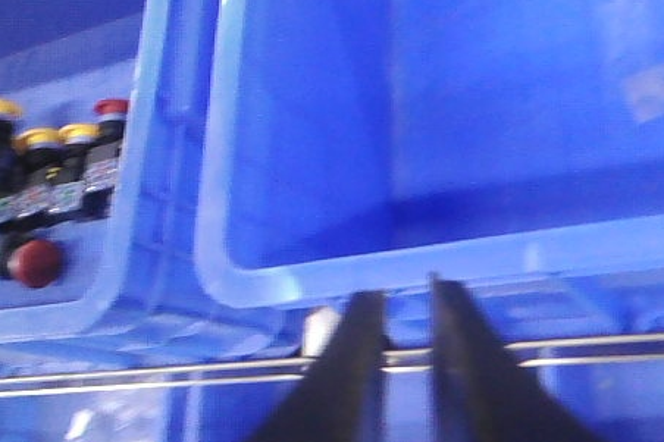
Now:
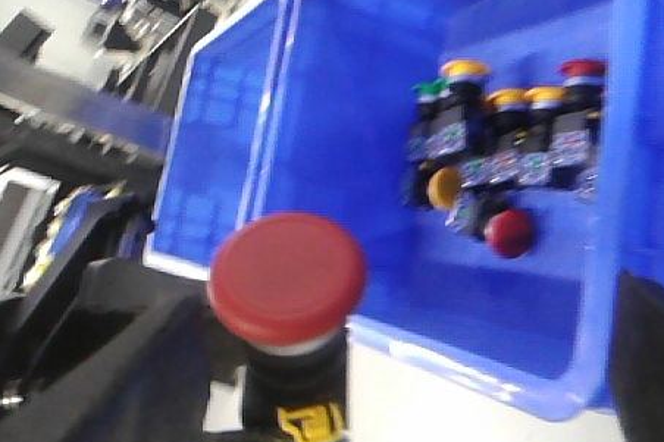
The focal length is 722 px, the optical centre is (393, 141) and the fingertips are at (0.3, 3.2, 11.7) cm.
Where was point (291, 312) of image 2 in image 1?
out of view
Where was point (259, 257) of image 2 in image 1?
out of view
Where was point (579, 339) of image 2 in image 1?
[103, 263]
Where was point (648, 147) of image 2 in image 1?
[165, 123]
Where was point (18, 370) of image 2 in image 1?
out of view
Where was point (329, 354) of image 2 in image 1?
out of view
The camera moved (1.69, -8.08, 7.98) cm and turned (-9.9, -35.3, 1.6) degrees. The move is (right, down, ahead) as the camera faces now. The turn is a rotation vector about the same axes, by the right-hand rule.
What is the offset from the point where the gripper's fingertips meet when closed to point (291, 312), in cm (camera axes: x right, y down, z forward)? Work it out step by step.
Match in image 1: out of view, so can't triangulate
Depth by eye ≈ 16.2 cm
Right of the camera = (x − centre x) × depth ÷ focal length = (291 − 393) × 16.2 ÷ 722 = -2.3 cm
Down from the camera = (y − centre y) × depth ÷ focal length = (312 − 141) × 16.2 ÷ 722 = 3.8 cm
Offset = (right, down, depth) − fingertips = (-2.3, 3.8, 16.2) − (0.3, 3.2, 11.7) = (-2.6, 0.6, 4.5) cm
Is that point where the fingertips would close? no
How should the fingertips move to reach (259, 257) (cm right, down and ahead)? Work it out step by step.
Match in image 1: out of view, so can't triangulate
Depth by eye ≈ 17.3 cm
Right of the camera = (x − centre x) × depth ÷ focal length = (259 − 393) × 17.3 ÷ 722 = -3.2 cm
Down from the camera = (y − centre y) × depth ÷ focal length = (257 − 141) × 17.3 ÷ 722 = 2.8 cm
Offset = (right, down, depth) − fingertips = (-3.2, 2.8, 17.3) − (0.3, 3.2, 11.7) = (-3.5, -0.4, 5.6) cm
Is that point where the fingertips would close? no
